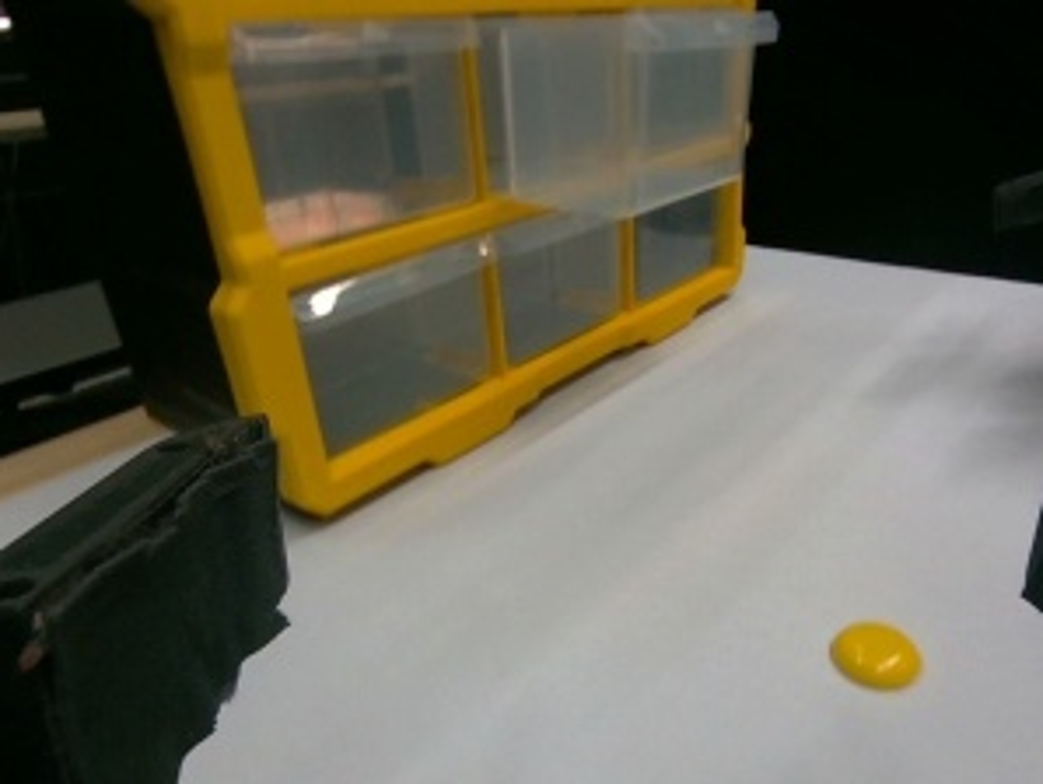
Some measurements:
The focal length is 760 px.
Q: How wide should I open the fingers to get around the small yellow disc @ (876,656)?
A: 29 mm
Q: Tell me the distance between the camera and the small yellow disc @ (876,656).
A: 254 mm
